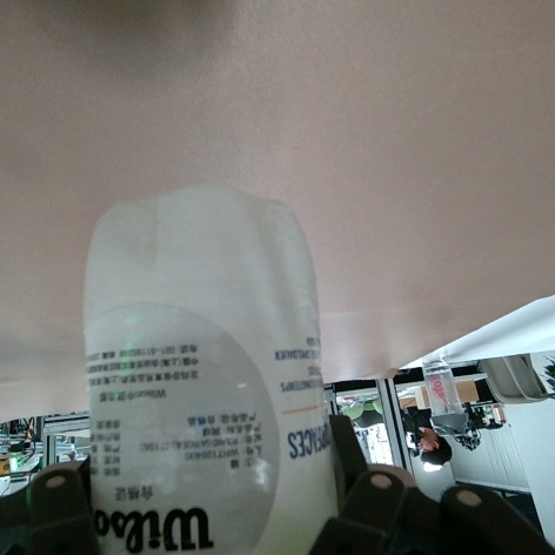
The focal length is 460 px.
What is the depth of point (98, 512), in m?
0.102
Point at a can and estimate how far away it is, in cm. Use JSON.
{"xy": [198, 380], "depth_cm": 10.2}
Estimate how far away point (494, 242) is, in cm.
41.6
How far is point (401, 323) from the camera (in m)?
0.697
